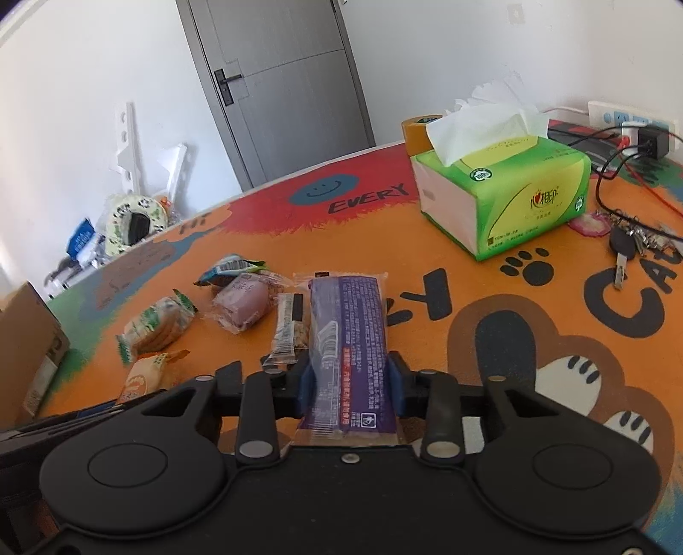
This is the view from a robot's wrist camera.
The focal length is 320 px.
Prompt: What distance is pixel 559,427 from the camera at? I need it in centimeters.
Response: That's 5.6 cm.

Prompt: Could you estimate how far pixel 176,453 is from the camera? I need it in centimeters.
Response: It's roughly 5.0 cm from the lens.

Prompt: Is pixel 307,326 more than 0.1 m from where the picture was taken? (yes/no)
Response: Yes

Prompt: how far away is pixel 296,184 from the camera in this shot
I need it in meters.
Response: Somewhere near 0.459 m.

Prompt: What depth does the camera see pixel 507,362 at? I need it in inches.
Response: The camera is 6.0 in from pixel 507,362.

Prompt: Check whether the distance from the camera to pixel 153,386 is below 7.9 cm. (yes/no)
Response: No

